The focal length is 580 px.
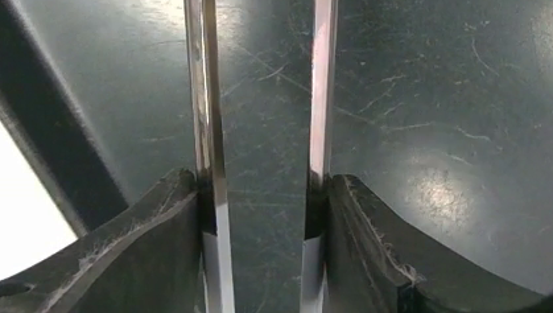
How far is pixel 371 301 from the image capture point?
0.083 meters

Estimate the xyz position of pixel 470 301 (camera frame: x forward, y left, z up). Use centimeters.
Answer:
(6.6, -2.2, -1.6)

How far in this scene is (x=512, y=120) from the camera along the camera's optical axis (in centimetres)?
22.3

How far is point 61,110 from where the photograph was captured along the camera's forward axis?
0.227m

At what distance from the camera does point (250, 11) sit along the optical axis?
0.686ft

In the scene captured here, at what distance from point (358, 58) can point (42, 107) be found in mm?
123

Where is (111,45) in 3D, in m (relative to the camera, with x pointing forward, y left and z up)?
(0.218, 0.064, 0.043)

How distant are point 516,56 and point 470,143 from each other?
39 mm

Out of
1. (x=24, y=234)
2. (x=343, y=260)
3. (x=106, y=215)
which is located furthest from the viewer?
(x=24, y=234)

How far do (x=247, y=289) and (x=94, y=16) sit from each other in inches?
5.46

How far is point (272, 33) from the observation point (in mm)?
213

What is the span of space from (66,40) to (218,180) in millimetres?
119

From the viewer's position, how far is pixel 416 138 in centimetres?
22.9

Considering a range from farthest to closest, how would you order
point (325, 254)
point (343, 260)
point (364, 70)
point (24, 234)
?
1. point (24, 234)
2. point (364, 70)
3. point (325, 254)
4. point (343, 260)

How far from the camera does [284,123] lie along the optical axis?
23.0 centimetres

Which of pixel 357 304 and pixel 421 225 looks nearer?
pixel 357 304

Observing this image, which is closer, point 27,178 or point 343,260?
point 343,260

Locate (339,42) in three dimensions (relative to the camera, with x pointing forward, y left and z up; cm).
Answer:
(21.3, -2.4, 4.3)

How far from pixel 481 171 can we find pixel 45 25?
0.182 m

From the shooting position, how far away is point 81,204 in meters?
0.229

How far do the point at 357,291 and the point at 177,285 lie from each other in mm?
36

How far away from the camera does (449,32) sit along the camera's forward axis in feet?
0.685

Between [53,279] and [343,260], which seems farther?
[343,260]
